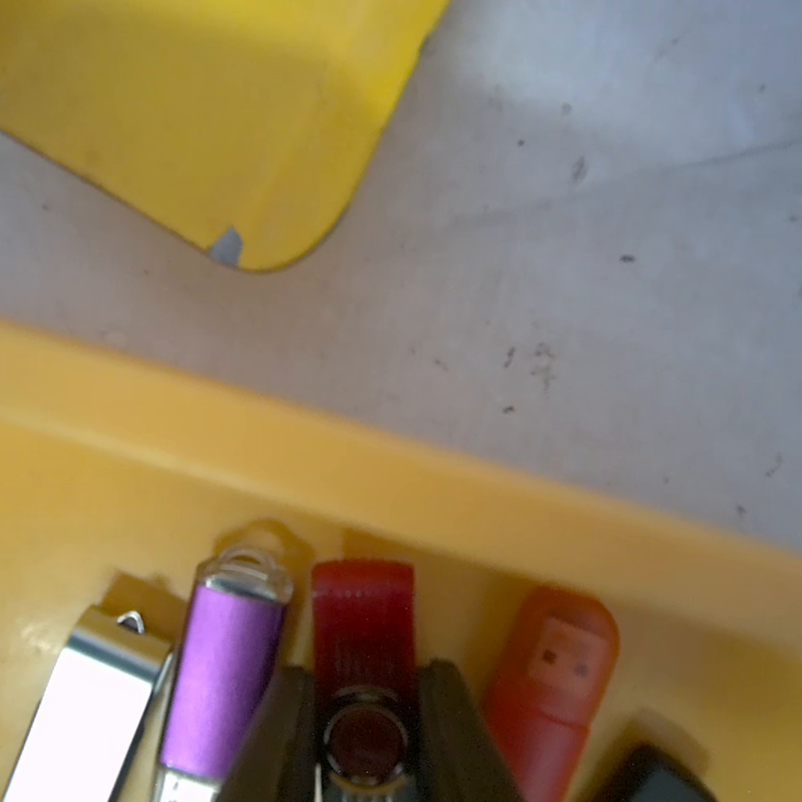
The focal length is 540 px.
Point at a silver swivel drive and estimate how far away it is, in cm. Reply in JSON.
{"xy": [87, 732], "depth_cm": 9.8}
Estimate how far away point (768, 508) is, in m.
0.102
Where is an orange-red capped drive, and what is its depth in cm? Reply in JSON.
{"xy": [559, 675], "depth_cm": 9.5}
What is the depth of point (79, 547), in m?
0.103
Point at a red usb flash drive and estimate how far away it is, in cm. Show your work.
Position in the image: (362, 615)
Edges: (320, 720), (416, 716)
Size in pixels = sqrt((416 - 320)^2 + (720 - 716)^2) = 96 px
Real size: about 1.5 cm
Distance = focal length * real size / size in pixels = 540 * 1.5 / 96 = 8.4 cm
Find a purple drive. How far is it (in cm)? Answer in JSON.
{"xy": [227, 675], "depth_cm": 9.5}
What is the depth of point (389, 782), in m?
0.080
